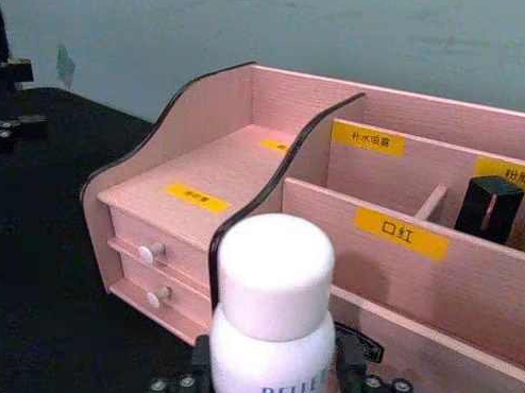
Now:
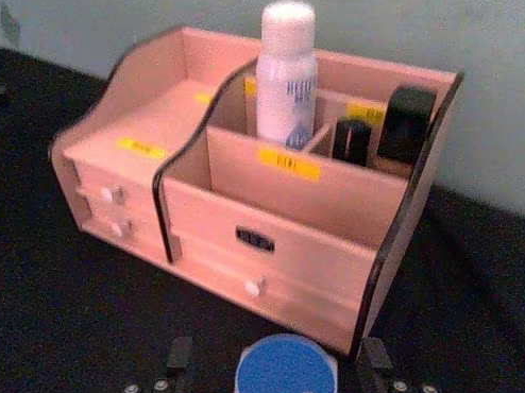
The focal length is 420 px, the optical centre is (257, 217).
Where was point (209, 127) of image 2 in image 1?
[288, 178]
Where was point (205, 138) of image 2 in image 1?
[281, 191]
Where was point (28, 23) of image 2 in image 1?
[82, 64]
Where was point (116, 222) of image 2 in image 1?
[153, 289]
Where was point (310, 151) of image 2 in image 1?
[428, 218]
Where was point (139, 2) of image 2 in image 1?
[202, 43]
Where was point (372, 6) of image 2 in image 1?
[488, 50]
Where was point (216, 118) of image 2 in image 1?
[296, 167]
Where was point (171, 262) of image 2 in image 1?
hidden
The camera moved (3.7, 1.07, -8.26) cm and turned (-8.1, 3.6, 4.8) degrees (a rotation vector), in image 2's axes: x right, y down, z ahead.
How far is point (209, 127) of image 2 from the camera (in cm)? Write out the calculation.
Same point in image 1: (288, 178)
Lens distortion: small
Without the rotation = (288, 178) rotated by (8.1, -3.6, -4.8) degrees = (256, 116)
Parallax in x = 256 − 209 = 47 px
Pixels from centre = 256 − 257 = -1 px
Depth = (focal length × move right − pixels from centre × move ahead) / parallax = (420 × 3.7 − (-1) × (-8.26)) / 47 = (1554 − 8.26) / 47 = 1545.74 / 47 = 32.9 cm
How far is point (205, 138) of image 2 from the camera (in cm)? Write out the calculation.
Same point in image 1: (281, 191)
Lens distortion: small
Without the rotation = (281, 191) rotated by (8.1, -3.6, -4.8) degrees = (250, 130)
Parallax in x = 250 − 205 = 45 px
Pixels from centre = 250 − 257 = -7 px
Depth = (focal length × move right − pixels from centre × move ahead) / parallax = (420 × 3.7 − (-7) × (-8.26)) / 45 = (1554 − 57.82) / 45 = 1496.18 / 45 = 33.2 cm
